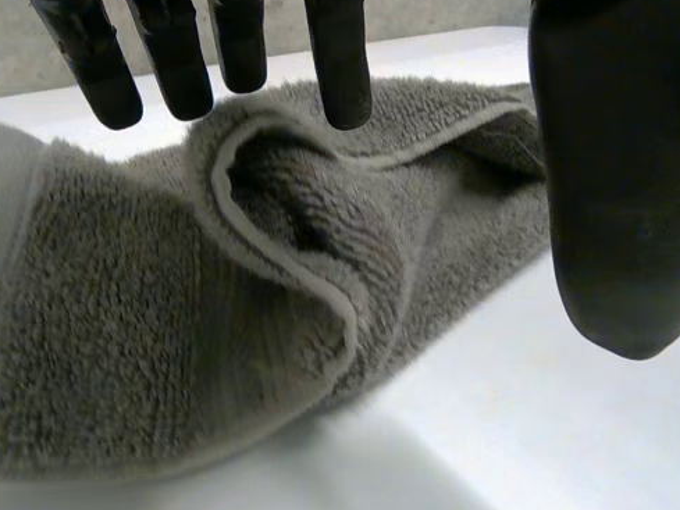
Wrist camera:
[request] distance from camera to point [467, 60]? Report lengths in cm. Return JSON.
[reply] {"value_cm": 72.2}
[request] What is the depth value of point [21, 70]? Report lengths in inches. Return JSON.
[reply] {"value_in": 22.7}
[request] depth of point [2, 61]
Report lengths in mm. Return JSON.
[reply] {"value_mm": 564}
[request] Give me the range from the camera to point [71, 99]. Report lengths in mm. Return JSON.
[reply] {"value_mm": 558}
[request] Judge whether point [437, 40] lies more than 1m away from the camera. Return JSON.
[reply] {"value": false}
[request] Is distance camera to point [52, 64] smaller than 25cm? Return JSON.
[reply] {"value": false}
